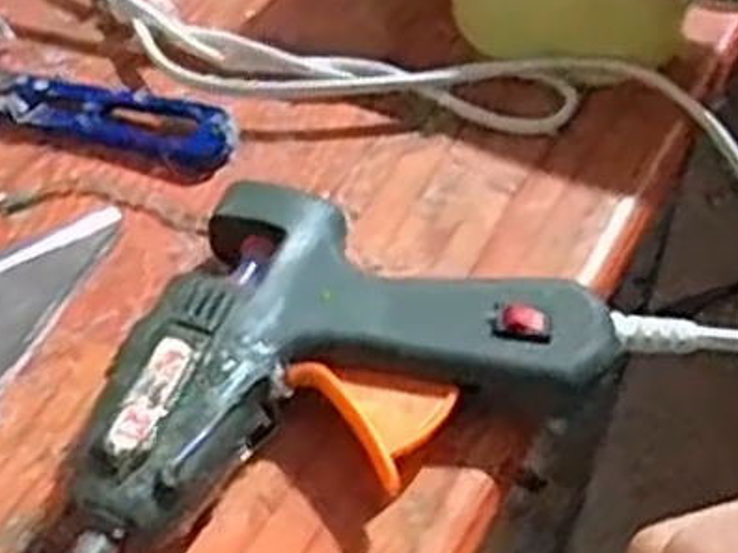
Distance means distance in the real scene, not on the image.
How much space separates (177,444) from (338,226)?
0.266 ft

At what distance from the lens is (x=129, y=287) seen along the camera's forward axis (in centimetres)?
36.3

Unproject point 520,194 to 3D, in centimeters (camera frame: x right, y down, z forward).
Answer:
(4.7, -2.5, 39.0)

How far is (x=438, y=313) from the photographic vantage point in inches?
12.93

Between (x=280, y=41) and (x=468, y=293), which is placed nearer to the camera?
(x=468, y=293)

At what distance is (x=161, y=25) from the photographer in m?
0.425

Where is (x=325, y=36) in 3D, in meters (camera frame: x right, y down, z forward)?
(-0.015, -0.082, 0.429)

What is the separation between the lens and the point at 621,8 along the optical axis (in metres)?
0.397

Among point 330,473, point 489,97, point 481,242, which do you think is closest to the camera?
point 330,473

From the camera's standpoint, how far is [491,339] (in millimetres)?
321

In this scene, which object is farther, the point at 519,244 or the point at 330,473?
the point at 519,244

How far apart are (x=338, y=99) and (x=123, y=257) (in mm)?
91

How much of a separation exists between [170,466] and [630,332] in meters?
0.126

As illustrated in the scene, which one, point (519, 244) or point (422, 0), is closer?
point (519, 244)

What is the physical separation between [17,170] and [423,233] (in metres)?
0.128

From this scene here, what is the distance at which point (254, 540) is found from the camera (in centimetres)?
31.2

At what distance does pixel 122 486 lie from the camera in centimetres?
28.8

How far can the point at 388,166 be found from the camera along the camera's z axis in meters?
0.394

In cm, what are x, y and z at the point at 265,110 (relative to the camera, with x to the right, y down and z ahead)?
(-3.4, -5.4, 40.9)

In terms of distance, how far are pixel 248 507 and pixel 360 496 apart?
0.092 feet

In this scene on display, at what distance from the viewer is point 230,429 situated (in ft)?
0.988

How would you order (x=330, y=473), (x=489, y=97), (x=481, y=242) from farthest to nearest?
(x=489, y=97) → (x=481, y=242) → (x=330, y=473)

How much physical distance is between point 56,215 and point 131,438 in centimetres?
11.0
